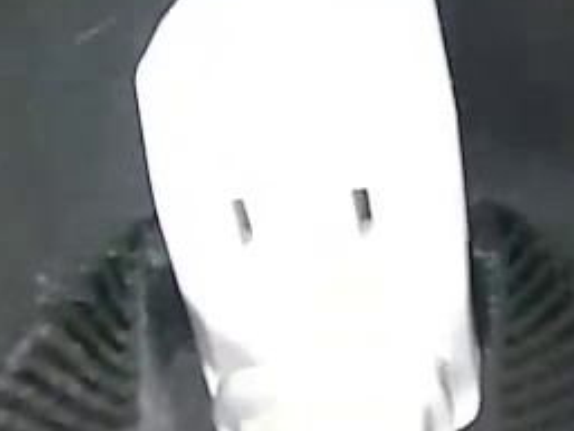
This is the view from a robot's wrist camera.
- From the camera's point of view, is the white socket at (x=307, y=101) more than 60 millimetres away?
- Yes
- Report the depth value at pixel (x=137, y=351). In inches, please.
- 4.2 inches
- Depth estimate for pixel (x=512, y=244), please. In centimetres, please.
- 11.9 centimetres
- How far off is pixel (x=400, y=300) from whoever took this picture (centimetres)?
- 11.2 centimetres
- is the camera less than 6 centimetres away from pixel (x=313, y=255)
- No
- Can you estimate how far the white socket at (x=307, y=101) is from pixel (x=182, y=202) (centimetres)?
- 1.8 centimetres
